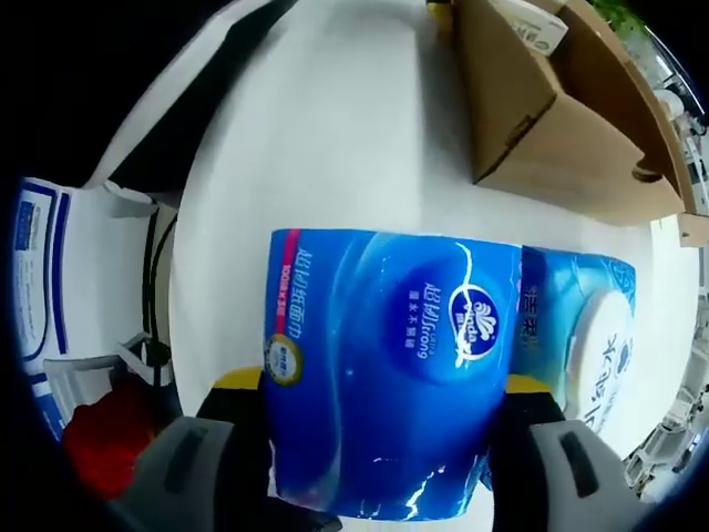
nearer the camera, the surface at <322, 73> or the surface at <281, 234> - The surface at <281, 234>
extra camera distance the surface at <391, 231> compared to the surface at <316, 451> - 7 centimetres
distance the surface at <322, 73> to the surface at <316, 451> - 24 centimetres
